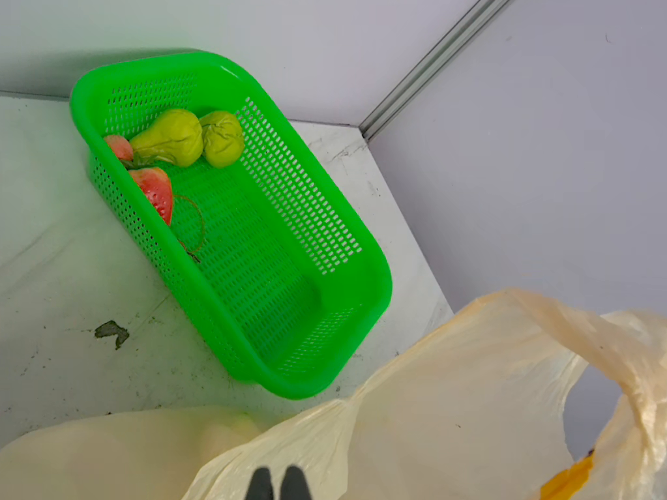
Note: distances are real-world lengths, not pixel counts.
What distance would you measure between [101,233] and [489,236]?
645 millimetres

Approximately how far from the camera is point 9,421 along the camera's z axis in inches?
12.79

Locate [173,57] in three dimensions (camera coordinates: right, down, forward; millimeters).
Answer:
(-188, -211, 492)

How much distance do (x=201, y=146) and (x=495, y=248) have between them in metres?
0.548

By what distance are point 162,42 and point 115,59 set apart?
0.196 ft

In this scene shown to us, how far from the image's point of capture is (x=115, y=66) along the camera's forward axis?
0.429 m

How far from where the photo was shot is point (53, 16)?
0.415m

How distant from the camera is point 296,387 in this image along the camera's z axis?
407 mm

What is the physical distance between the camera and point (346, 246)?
0.593m

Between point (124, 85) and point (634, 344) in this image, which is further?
point (124, 85)

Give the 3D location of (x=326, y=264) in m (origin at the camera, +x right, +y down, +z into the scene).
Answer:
(-0.014, 0.018, 0.608)

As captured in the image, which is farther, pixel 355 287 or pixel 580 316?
pixel 355 287

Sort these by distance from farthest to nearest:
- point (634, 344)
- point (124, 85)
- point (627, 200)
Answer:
point (627, 200), point (124, 85), point (634, 344)

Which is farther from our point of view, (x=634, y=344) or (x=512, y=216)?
(x=512, y=216)

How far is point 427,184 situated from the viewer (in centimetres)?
88.5

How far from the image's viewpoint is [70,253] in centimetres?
41.3

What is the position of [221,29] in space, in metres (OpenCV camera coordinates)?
(-0.144, -0.261, 0.540)

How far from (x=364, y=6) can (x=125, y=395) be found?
56.9 centimetres

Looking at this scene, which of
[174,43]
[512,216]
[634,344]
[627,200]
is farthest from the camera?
[512,216]

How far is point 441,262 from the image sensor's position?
88.8 centimetres

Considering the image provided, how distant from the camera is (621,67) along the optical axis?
2.232 feet

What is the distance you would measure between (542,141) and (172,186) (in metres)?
0.587

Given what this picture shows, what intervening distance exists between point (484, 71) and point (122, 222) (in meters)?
0.649
